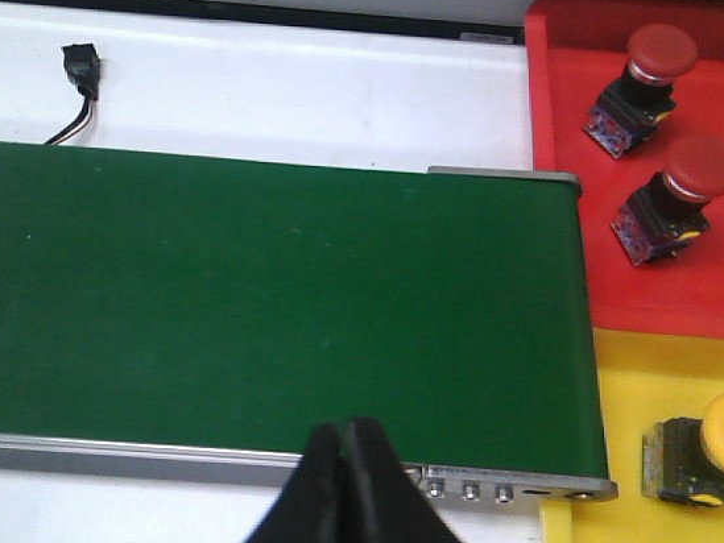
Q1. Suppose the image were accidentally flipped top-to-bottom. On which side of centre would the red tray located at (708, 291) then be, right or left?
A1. Right.

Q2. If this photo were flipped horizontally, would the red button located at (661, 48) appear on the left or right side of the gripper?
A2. Left.

